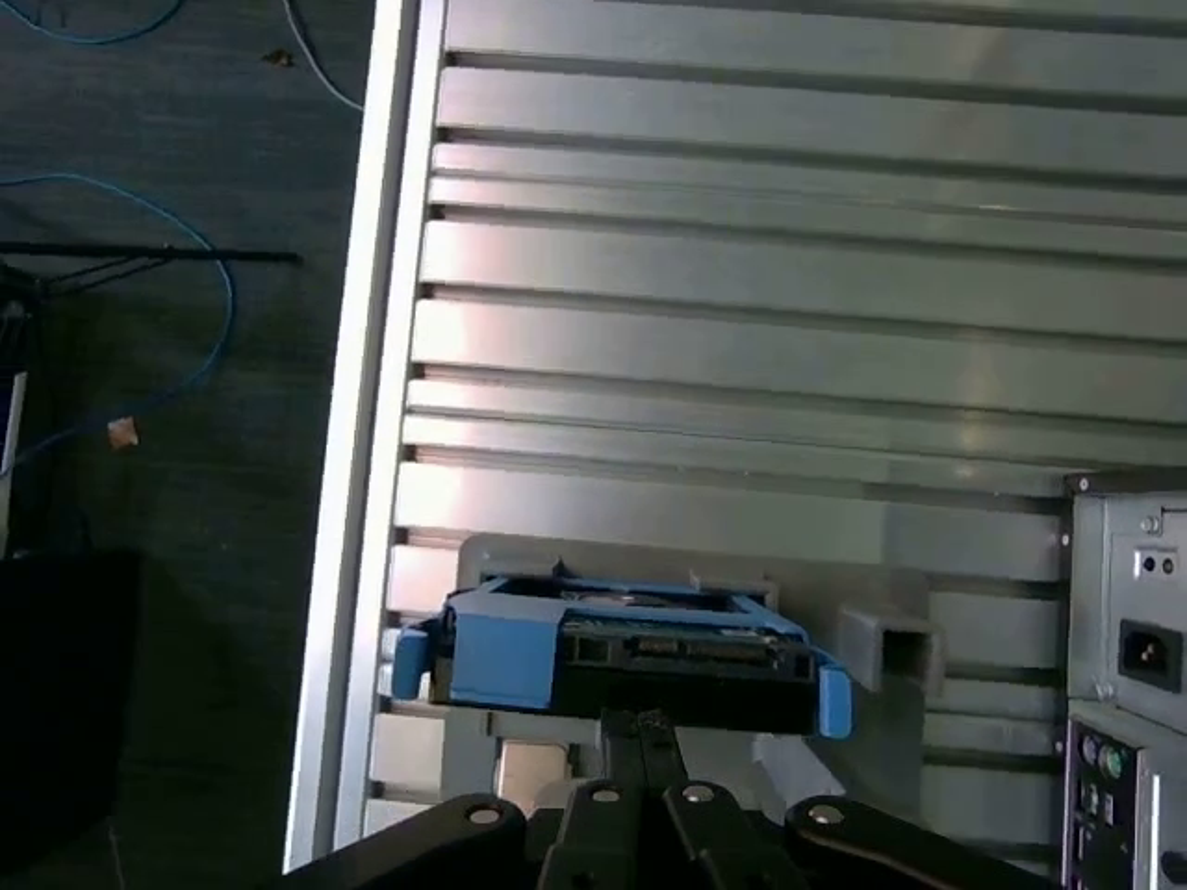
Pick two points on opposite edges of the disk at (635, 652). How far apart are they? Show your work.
Real span ≈ 11.0 cm
Edge pixels: (405, 635), (843, 668)
Span in pixels = √((843 - 405)² + (668 - 635)²) = 439 px
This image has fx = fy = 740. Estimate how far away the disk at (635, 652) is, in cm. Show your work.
Depth = focal length × real span / span in pixels = 740 × 11.0 / 439 = 18.5 cm
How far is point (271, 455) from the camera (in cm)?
117.2
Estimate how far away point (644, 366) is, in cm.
35.2
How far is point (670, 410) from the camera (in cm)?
35.0
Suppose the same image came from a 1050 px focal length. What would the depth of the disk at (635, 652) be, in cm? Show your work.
Depth = focal length × real span / span in pixels = 1050 × 11.0 / 439 = 26.3 cm
